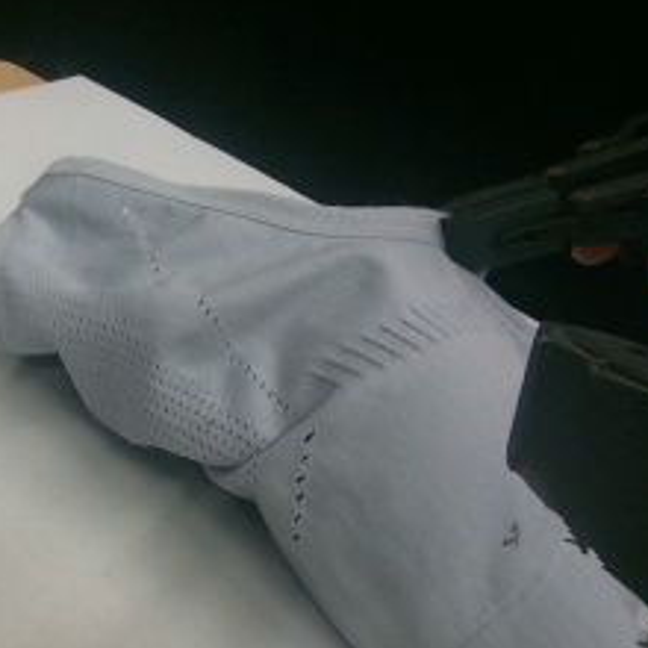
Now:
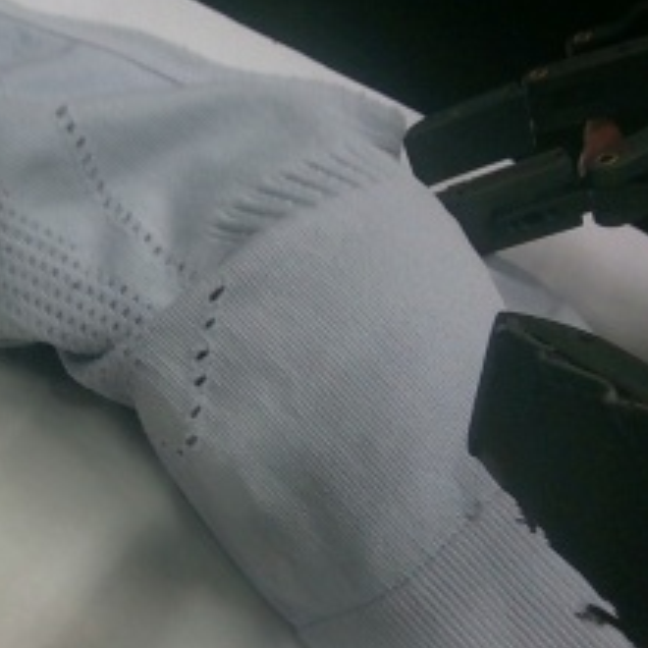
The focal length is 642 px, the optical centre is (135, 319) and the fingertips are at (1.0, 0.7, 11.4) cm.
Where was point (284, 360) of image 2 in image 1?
[358, 487]
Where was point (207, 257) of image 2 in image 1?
[304, 401]
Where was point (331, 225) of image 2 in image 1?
[394, 383]
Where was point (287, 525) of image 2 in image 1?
[368, 605]
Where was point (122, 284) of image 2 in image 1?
[244, 422]
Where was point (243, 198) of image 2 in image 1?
[331, 356]
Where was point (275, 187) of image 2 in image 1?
[354, 348]
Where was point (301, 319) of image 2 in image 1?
[371, 457]
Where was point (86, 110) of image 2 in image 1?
[218, 296]
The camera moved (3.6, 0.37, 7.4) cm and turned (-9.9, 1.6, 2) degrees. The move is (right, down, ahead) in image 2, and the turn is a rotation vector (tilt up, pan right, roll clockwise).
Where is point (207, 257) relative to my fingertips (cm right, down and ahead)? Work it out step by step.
Match in image 1: (304, 401)
Lens distortion: small
With the camera's turn undone = (304, 401) rotated by (9.9, -1.6, -2) degrees = (285, 284)
Parallax in x = 285 - 207 = 78 px
Pixels from centre = 285 - 135 = 150 px
Depth = (focal length * move right - pixels from centre * move ahead) / parallax = (642 * 3.6 - 150 * 7.4) / 78 = (2311.2 - 1110) / 78 = 1201.2 / 78 = 15.4 cm
Right of the camera = (x - centre x) * depth / focal length = (207 - 135) * 15.4 / 642 = 1.7 cm
Down from the camera = (y - centre y) * depth / focal length = (257 - 319) * 15.4 / 642 = -1.5 cm
Offset = (right, down, depth) - fingertips = (1.7, -1.5, 15.4) - (1.0, 0.7, 11.4) = (0.7, -2.2, 4.0) cm
If I closed now, would that point be between the fingertips? no
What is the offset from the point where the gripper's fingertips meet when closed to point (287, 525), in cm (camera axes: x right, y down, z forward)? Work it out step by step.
Match in image 1: (368, 605)
Lens distortion: small
With the camera's turn undone = (368, 605) rotated by (9.9, -1.6, -2) degrees = (343, 471)
Parallax in x = 343 - 287 = 56 px
Pixels from centre = 343 - 135 = 208 px
Depth = (focal length * move right - pixels from centre * move ahead) / parallax = (642 * 3.6 - 208 * 7.4) / 56 = (2311.2 - 1539.2) / 56 = 772 / 56 = 13.8 cm
Right of the camera = (x - centre x) * depth / focal length = (287 - 135) * 13.8 / 642 = 3.3 cm
Down from the camera = (y - centre y) * depth / focal length = (525 - 319) * 13.8 / 642 = 4.4 cm
Offset = (right, down, depth) - fingertips = (3.3, 4.4, 13.8) - (1.0, 0.7, 11.4) = (2.3, 3.7, 2.4) cm
If I closed now, would that point be between the fingertips? no
